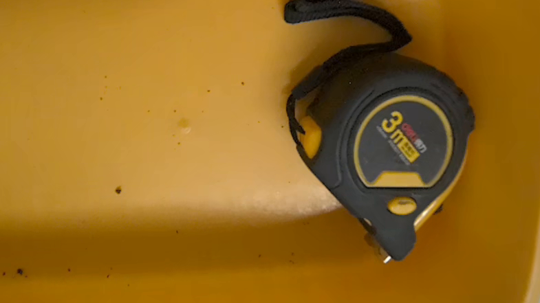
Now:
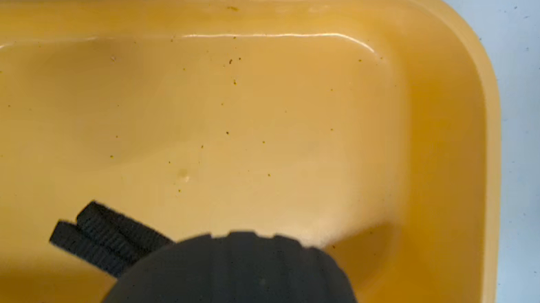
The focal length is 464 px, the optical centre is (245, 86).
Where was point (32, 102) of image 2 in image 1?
[2, 34]
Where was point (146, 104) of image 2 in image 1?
[141, 41]
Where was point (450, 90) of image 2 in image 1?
[506, 31]
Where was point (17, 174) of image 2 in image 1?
out of view
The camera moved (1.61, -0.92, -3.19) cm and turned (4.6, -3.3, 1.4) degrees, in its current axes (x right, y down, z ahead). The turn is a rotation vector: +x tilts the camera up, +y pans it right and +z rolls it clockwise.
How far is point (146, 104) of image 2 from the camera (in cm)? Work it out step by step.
In image 1: (141, 41)
Lens distortion: small
With the camera's turn undone = (141, 41) rotated by (-4.6, 3.3, -1.4) degrees = (169, 81)
Parallax in x = 169 - 146 = 23 px
Pixels from centre = 169 - 245 = -76 px
Depth = (focal length * move right - pixels from centre * move ahead) / parallax = (464 * 1.61 - (-76) * (-3.19)) / 23 = (747.04 - 242.44) / 23 = 504.6 / 23 = 21.9 cm
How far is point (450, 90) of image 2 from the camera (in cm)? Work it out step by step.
In image 1: (506, 31)
Lens distortion: small
With the camera's turn undone = (506, 31) rotated by (-4.6, 3.3, -1.4) degrees = (539, 60)
Parallax in x = 539 - 450 = 89 px
Pixels from centre = 539 - 245 = 294 px
Depth = (focal length * move right - pixels from centre * move ahead) / parallax = (464 * 1.61 - 294 * (-3.19)) / 89 = (747.04 - (-937.86)) / 89 = 1684.9 / 89 = 18.9 cm
